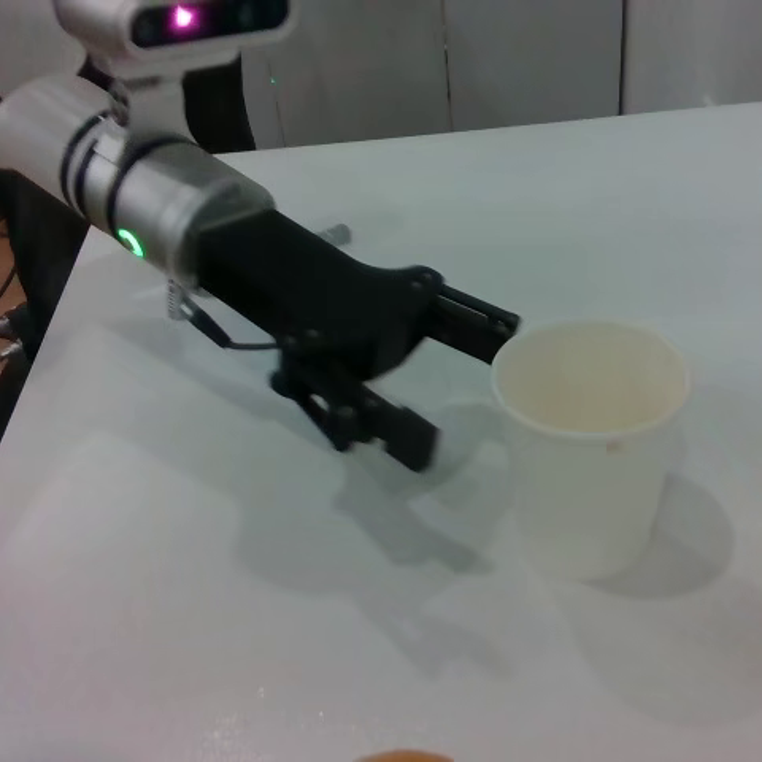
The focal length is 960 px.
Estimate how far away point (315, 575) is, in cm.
40.0
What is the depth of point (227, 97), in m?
1.324
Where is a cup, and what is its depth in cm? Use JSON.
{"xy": [592, 446], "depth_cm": 32.7}
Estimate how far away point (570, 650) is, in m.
0.367
